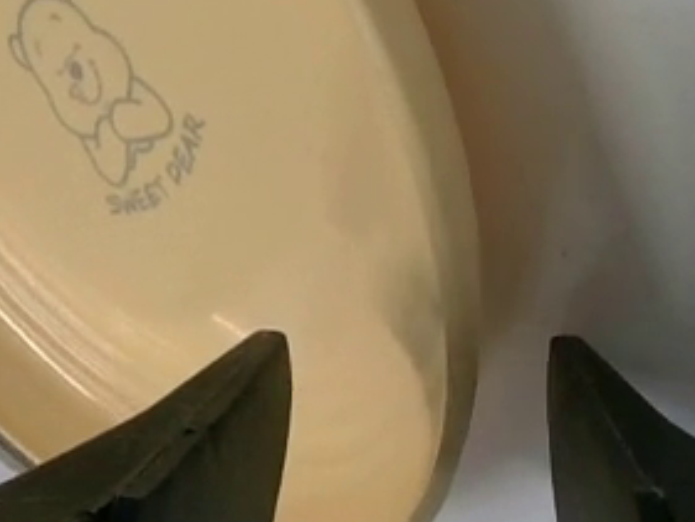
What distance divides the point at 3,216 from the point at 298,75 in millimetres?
107

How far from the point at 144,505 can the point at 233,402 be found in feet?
0.10

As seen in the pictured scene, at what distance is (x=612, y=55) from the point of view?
117 mm

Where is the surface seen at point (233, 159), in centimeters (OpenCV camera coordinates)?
(-1.9, -1.7, 16.4)

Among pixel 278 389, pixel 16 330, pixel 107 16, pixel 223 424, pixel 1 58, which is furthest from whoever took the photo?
pixel 16 330

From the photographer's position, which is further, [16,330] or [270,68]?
[16,330]

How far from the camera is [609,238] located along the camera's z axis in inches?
5.24

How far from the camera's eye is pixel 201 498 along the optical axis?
104mm

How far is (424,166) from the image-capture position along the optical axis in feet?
0.39

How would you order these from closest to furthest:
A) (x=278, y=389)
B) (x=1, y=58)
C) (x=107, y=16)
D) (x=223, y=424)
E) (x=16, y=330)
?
(x=223, y=424)
(x=278, y=389)
(x=107, y=16)
(x=1, y=58)
(x=16, y=330)

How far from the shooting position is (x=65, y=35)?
0.17 meters

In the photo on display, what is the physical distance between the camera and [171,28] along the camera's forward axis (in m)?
0.16

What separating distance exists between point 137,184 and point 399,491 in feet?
0.24

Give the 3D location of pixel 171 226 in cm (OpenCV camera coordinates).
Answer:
(-3.2, -0.7, 18.6)

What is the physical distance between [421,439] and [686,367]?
4.7 centimetres

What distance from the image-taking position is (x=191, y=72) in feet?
0.52

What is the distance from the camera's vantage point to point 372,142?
0.14 m

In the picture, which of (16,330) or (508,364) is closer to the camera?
(508,364)

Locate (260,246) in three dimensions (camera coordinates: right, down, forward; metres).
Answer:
(-0.015, -0.003, 0.173)

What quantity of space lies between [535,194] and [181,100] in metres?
0.06

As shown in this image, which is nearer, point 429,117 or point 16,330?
point 429,117

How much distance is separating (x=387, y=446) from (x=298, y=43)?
0.07 m

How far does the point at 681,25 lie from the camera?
0.359 ft
